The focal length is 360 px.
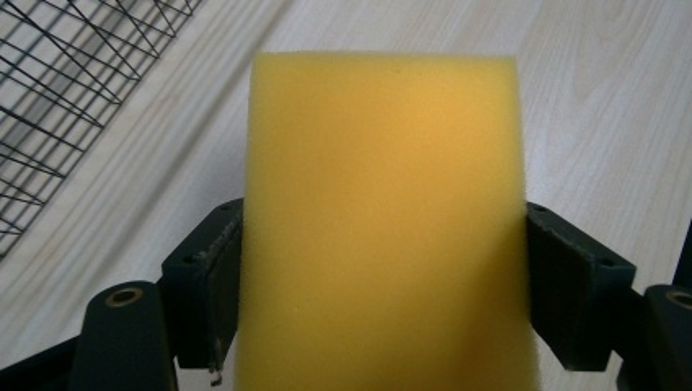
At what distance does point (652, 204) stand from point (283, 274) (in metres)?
0.184

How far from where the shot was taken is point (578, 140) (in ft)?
0.562

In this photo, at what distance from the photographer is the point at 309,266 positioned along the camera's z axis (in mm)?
77

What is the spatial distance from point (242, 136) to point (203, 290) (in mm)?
107

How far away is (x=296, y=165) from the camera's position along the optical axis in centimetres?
7.9

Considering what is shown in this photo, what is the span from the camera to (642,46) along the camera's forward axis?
0.605 ft

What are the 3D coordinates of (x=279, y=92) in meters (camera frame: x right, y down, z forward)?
(-0.015, -0.023, 0.080)

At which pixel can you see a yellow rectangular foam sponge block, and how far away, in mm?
(384, 220), 78 mm

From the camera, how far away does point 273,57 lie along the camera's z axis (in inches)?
3.16

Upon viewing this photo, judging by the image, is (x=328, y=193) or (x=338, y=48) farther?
(x=338, y=48)

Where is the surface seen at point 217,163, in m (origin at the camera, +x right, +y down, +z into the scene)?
(-0.057, -0.014, 0.156)

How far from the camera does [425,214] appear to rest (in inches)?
3.07

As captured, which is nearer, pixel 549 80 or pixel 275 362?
pixel 275 362

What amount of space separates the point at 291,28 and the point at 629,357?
0.173m

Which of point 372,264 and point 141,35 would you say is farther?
point 141,35

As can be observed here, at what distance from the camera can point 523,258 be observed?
8.1 centimetres

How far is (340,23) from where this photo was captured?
0.174m
